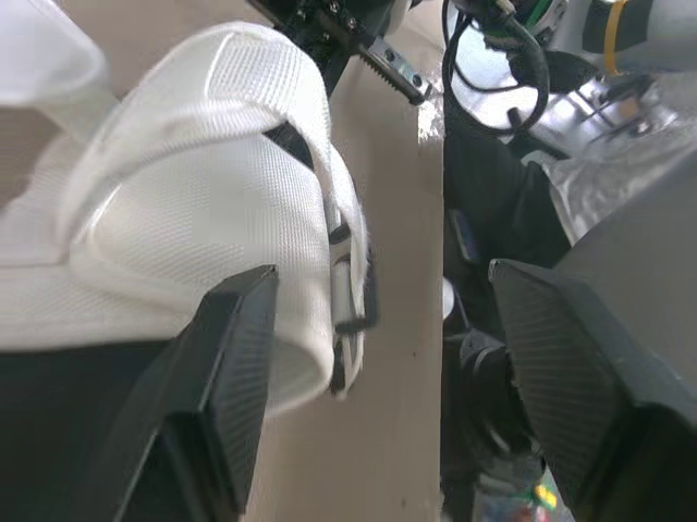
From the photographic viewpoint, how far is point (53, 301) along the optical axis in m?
0.132

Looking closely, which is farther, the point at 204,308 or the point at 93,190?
the point at 93,190

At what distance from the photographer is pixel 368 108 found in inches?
12.66

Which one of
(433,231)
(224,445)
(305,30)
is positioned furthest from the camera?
(433,231)

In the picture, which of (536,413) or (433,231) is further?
(433,231)

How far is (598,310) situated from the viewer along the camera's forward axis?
0.234ft

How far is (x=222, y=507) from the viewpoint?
0.215 ft

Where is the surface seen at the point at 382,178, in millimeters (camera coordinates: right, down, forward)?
(21, -53, 292)

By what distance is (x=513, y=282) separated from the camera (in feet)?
0.311

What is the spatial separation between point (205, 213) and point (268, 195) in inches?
0.84

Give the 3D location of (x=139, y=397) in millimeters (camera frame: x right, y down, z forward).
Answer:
(-31, 20, 61)

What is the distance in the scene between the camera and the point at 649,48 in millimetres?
307

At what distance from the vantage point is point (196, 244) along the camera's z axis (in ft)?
0.401

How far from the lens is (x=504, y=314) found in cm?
9.9

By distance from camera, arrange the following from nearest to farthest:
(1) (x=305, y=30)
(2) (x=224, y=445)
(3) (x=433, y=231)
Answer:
(2) (x=224, y=445) < (1) (x=305, y=30) < (3) (x=433, y=231)

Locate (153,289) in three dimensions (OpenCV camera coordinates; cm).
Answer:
(-5.5, 0.9, 11.9)

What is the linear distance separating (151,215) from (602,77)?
390 mm

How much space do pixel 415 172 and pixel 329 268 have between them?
204 mm

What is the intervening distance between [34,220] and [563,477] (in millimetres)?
175

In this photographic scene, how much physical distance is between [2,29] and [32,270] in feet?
0.240

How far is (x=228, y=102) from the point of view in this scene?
0.107 metres

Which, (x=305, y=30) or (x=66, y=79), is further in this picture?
(x=305, y=30)

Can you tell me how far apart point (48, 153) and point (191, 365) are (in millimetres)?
153
